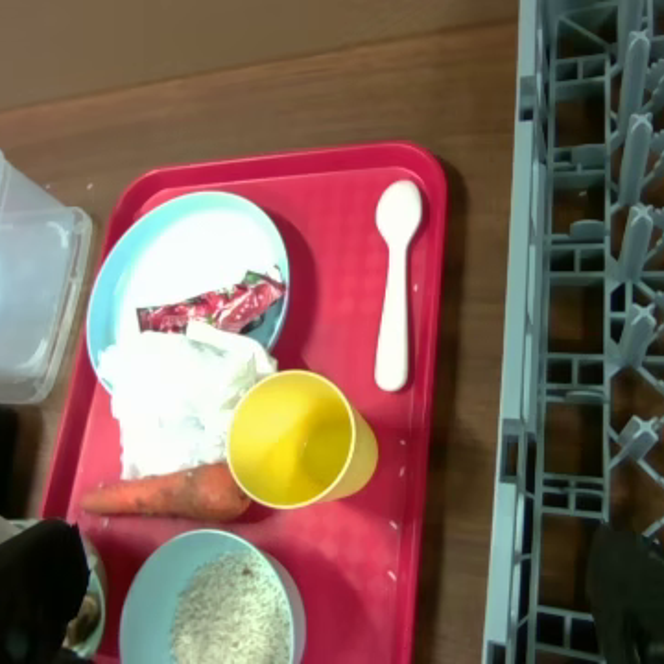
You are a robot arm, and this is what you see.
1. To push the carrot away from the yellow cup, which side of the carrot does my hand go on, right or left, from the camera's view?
right
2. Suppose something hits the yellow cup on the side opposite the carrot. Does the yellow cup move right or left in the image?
left
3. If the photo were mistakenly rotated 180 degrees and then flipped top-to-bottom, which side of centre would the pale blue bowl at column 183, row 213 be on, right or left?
right
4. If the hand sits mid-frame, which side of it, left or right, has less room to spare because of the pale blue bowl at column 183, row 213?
left
